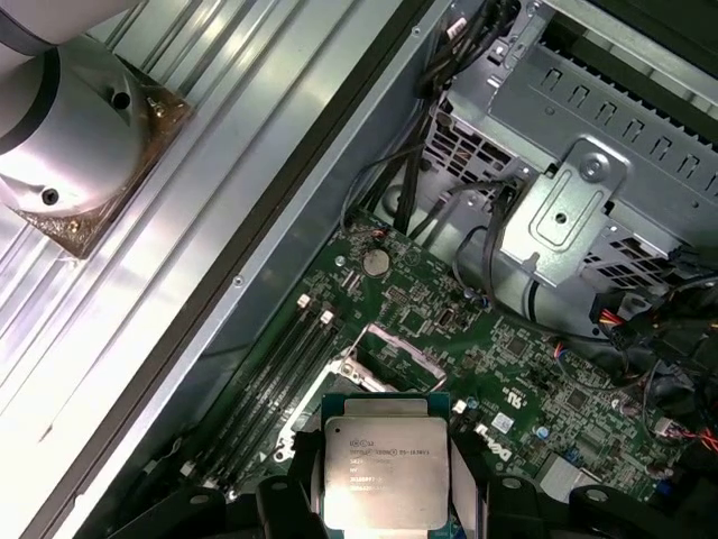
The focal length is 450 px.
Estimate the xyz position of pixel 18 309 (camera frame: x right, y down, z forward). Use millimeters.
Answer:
(-288, 28, 371)

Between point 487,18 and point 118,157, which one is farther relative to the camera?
point 118,157

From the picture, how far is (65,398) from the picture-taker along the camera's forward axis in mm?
364

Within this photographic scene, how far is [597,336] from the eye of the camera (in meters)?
0.344

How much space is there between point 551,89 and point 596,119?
0.105 feet

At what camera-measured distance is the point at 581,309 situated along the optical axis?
13.65 inches

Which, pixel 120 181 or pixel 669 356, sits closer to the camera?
pixel 669 356

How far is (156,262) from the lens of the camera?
1.217ft

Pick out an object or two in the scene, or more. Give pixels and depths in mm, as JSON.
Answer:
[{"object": "cpu", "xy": [387, 460], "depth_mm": 147}]

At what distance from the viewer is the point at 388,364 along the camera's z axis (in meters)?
0.334

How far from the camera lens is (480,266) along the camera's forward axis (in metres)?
0.349

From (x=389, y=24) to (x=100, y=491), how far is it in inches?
9.47

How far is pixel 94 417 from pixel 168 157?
22.5 centimetres

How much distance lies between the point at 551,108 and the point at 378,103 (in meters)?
0.124

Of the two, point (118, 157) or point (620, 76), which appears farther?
point (118, 157)

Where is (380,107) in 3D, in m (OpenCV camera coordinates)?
(0.010, -0.081, 0.214)

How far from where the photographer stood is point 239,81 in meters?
0.380

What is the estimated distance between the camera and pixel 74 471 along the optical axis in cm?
18.5
